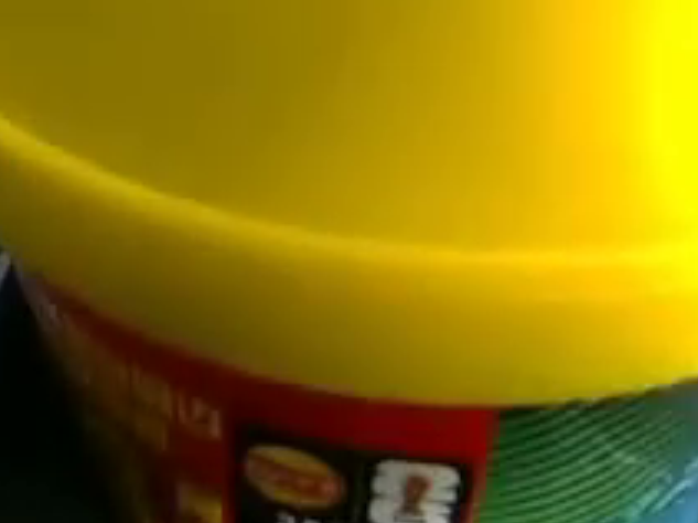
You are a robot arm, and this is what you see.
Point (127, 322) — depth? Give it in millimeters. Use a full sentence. From the viewpoint of this photo, point (127, 322) is 57 mm away.
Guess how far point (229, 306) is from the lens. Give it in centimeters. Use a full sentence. From the lens, point (229, 306) is about 5.3 cm away.
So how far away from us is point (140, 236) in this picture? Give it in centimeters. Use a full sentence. The depth of point (140, 236) is 5.2 cm.
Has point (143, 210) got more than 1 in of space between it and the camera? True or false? True
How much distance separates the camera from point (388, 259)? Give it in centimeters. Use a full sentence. In this image, the depth of point (388, 259) is roughly 5.1 cm.
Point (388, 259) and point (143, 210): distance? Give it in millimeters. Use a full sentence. As the crow flies, point (388, 259) to point (143, 210) is 12 mm.
